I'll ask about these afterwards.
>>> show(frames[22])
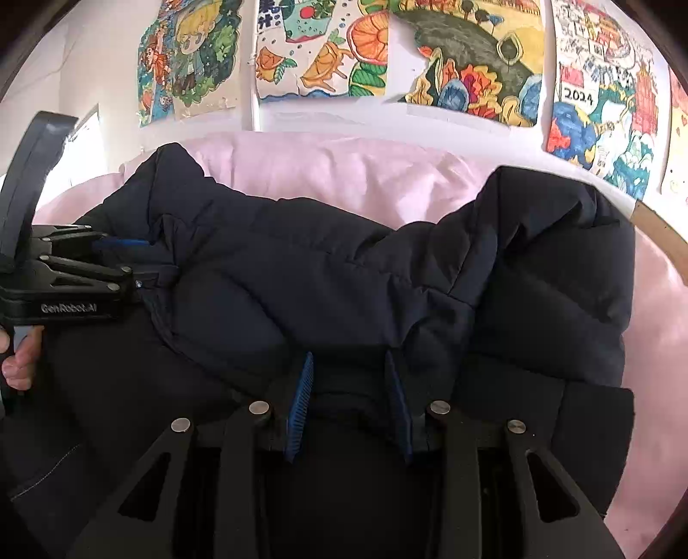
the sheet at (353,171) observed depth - 28cm
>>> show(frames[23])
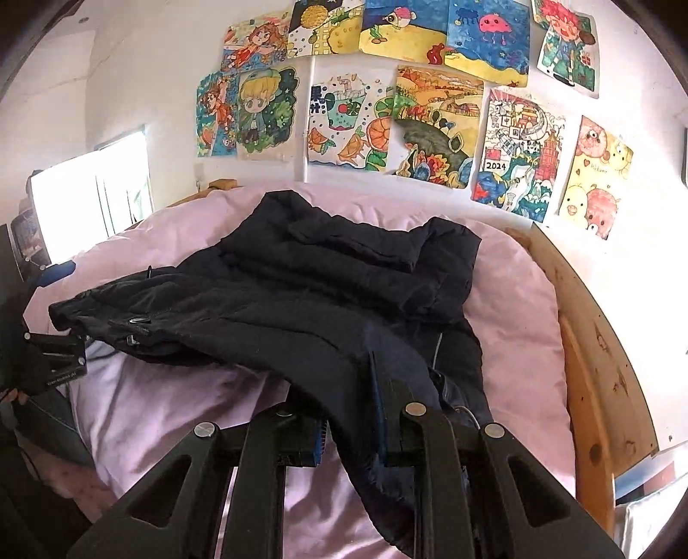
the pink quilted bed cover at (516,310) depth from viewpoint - 39cm
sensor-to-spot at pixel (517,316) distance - 38cm
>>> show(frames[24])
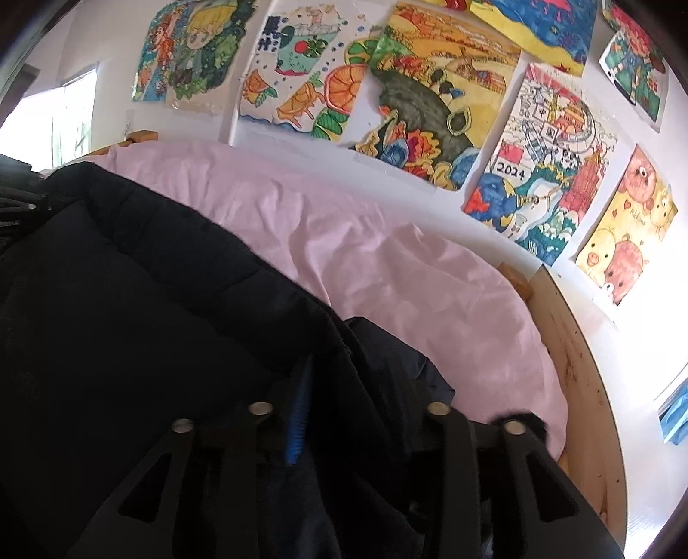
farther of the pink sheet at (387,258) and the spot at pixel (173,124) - The spot at pixel (173,124)
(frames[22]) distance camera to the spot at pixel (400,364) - 10cm
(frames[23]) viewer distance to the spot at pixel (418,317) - 38cm
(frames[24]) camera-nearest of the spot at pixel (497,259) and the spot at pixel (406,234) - The spot at pixel (406,234)
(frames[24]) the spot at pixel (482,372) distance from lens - 24cm
